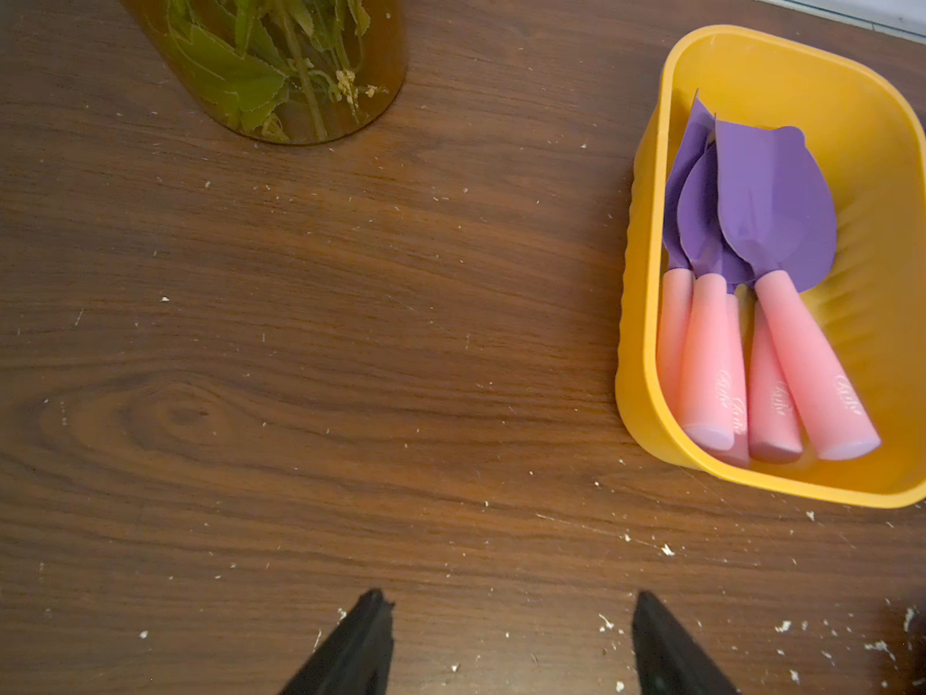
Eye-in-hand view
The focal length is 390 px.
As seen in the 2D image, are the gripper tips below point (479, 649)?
no
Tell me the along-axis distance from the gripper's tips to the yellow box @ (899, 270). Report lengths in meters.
0.166 meters
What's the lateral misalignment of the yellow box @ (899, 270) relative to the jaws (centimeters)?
23.4 centimeters to the right
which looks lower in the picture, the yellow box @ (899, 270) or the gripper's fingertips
the gripper's fingertips
